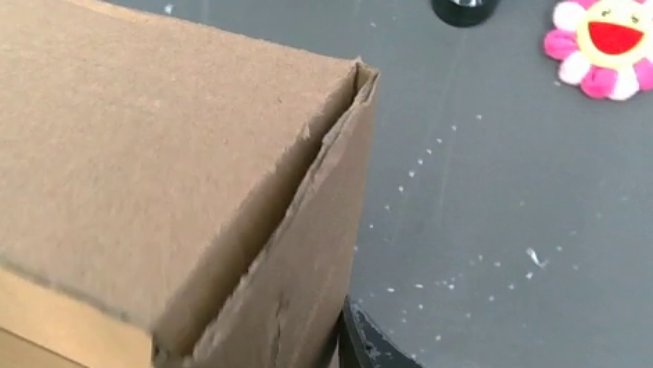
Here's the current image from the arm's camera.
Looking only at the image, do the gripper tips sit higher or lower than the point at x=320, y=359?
higher

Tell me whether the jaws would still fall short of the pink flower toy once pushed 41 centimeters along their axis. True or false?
false

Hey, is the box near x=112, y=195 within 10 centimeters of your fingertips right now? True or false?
true

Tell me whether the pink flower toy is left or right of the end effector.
right

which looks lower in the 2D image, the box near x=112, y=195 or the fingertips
the fingertips

